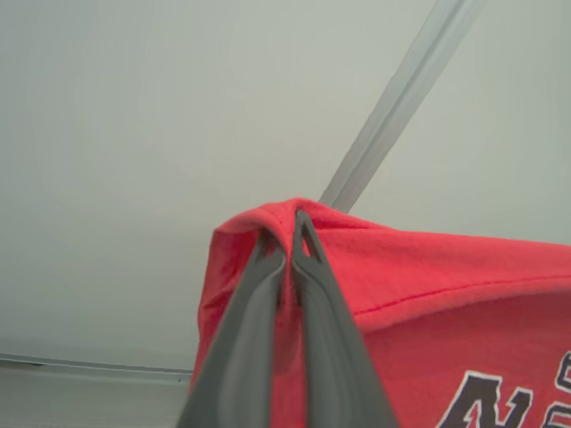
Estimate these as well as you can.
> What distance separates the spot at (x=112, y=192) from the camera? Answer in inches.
14.6 in
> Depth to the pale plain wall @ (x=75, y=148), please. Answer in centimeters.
32.2 cm
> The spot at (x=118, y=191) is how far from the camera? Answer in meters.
0.373 m
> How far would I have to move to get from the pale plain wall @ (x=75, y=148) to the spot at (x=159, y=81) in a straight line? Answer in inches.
4.9 in
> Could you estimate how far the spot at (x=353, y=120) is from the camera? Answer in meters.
0.421 m
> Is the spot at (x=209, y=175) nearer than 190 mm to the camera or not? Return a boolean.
False
